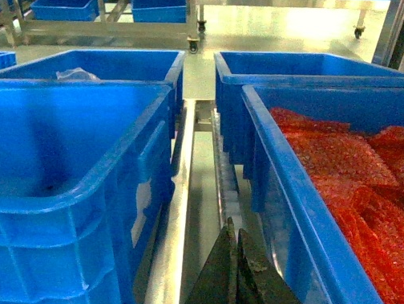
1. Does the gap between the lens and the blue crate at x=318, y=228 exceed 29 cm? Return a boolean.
false
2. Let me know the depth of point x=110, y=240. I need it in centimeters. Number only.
23.6
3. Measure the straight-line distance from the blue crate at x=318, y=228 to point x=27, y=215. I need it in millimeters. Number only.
173
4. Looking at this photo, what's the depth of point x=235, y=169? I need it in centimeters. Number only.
65.1
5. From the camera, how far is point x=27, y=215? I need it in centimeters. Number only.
18.8
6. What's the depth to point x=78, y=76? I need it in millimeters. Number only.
778
